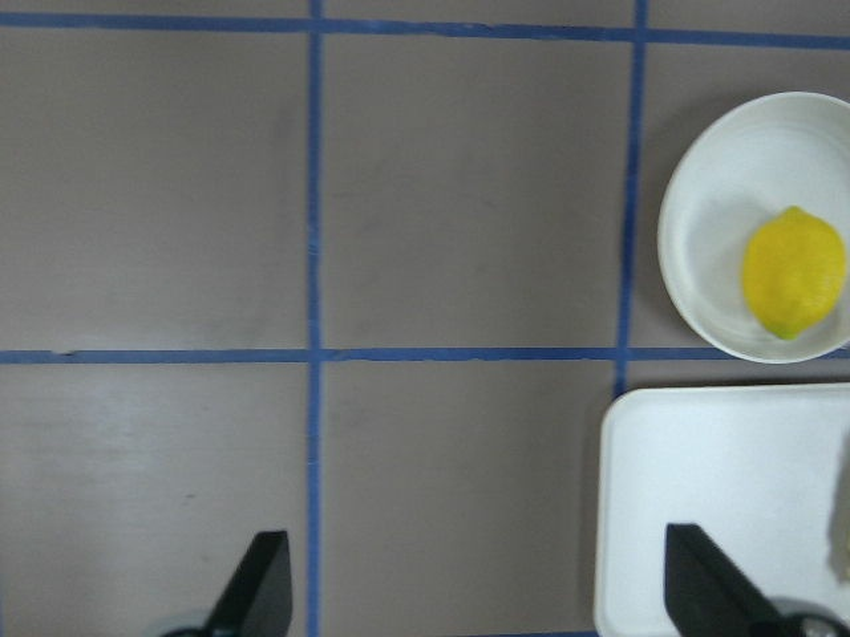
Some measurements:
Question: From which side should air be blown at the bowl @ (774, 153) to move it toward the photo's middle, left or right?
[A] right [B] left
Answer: [A] right

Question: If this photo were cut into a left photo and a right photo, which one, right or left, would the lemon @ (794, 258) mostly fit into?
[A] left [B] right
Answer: [B] right

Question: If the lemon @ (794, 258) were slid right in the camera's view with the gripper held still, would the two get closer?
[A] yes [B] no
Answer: [B] no

